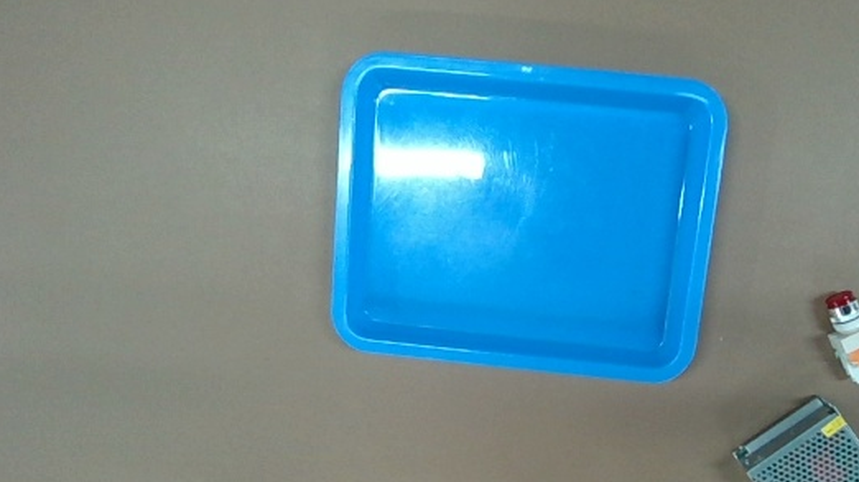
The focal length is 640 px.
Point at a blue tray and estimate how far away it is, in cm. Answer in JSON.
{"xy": [525, 204], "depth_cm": 58.5}
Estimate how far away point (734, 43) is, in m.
0.55
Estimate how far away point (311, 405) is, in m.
0.63
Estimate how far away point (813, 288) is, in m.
0.59
